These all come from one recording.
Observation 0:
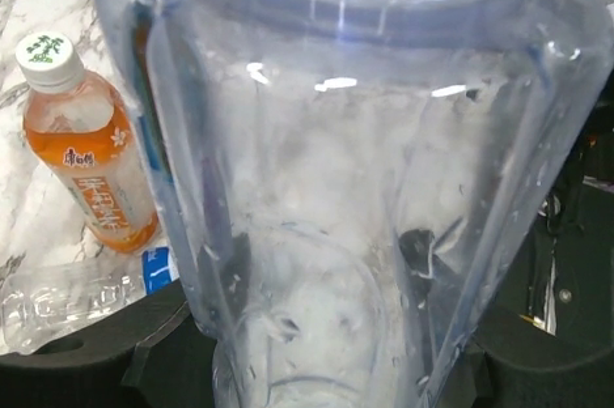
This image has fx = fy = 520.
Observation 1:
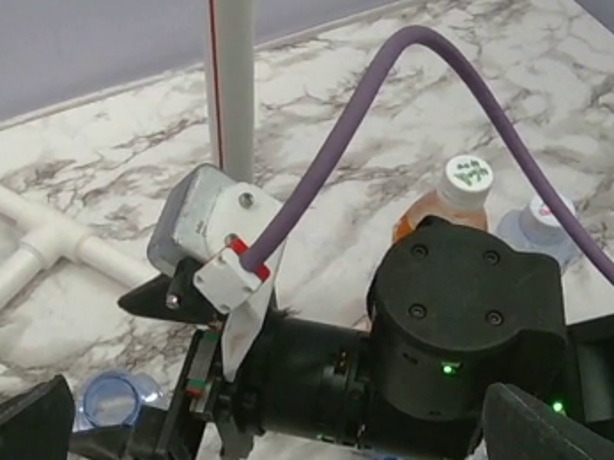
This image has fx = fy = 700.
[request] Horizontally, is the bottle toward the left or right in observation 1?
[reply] right
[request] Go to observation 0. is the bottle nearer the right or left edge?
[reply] left
